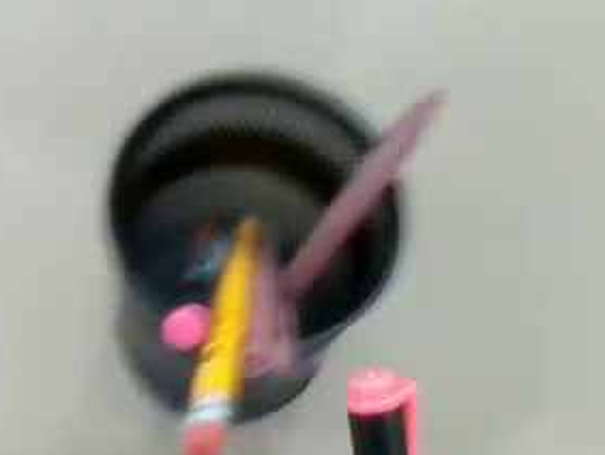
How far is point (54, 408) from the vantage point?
0.27 m

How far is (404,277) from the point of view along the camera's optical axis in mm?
320

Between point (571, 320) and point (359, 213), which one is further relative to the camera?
point (571, 320)

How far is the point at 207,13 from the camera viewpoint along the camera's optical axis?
35.4 centimetres

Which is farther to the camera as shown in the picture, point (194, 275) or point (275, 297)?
point (194, 275)

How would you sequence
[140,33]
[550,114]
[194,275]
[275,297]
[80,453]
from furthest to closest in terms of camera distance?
[550,114] → [140,33] → [80,453] → [194,275] → [275,297]

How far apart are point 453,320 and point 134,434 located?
137mm

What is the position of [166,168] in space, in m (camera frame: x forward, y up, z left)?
(0.240, 0.019, 0.042)

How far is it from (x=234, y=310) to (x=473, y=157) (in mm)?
192

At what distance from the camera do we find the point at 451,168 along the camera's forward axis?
345 mm

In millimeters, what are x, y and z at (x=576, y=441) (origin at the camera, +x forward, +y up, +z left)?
(304, -89, -115)

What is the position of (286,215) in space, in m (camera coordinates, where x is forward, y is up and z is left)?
(0.263, 0.004, 0.006)

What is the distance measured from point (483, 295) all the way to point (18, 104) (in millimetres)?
216

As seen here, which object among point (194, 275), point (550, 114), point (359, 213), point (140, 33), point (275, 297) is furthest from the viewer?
point (550, 114)

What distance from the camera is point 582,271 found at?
337 mm

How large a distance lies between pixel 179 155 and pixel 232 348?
8.8 centimetres

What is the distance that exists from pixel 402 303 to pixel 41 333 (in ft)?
0.47

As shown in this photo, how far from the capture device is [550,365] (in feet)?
1.04

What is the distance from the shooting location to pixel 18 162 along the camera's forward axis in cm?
31.0

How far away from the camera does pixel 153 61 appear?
340mm

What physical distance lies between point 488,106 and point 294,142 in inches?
5.99

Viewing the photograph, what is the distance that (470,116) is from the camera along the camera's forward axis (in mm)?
359
